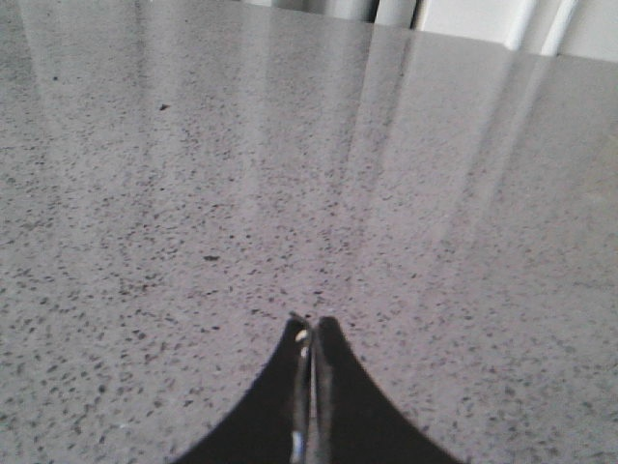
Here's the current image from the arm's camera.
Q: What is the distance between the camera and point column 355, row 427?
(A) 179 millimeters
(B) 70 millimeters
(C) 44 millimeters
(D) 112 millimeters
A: B
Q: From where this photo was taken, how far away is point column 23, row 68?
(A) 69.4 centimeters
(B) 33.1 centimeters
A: B
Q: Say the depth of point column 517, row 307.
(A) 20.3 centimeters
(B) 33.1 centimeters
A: A
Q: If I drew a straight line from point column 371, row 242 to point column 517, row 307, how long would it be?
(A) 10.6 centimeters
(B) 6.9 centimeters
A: B
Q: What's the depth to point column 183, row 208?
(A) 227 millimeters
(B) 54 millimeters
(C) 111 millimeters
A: A
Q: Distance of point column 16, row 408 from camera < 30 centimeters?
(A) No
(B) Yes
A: B
